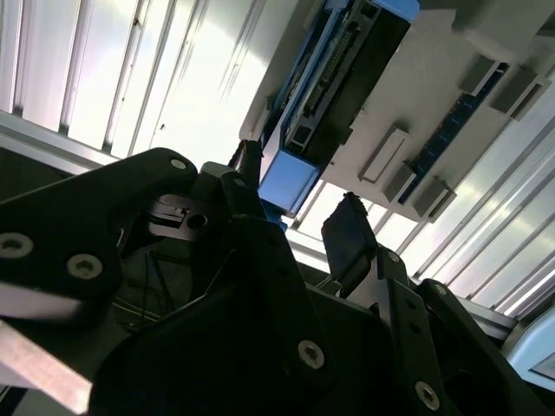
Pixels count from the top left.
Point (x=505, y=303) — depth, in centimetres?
42.0 cm.
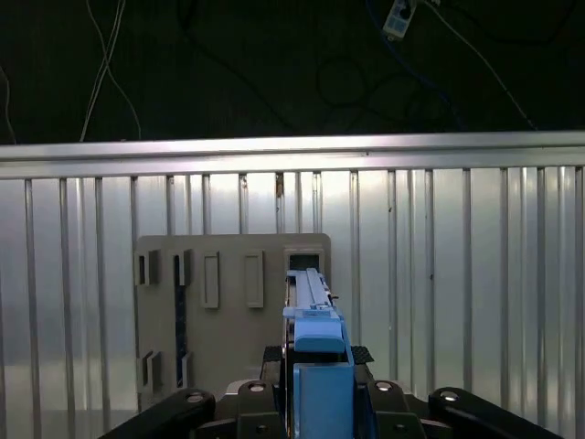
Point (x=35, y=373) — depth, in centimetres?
40.5 cm.
